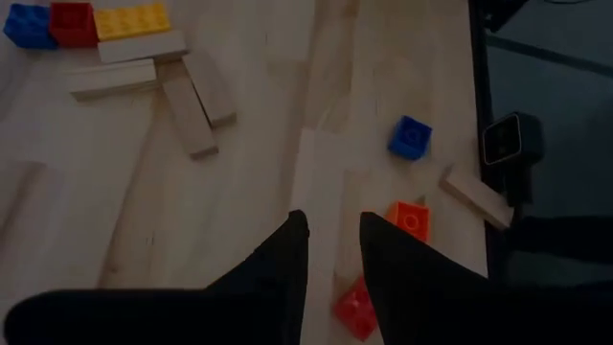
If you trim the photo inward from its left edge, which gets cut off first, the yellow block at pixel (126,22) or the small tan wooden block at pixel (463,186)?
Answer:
The yellow block
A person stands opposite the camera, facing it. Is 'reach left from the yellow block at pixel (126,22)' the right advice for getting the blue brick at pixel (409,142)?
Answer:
Yes
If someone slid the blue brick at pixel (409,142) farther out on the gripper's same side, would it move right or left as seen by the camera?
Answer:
Right
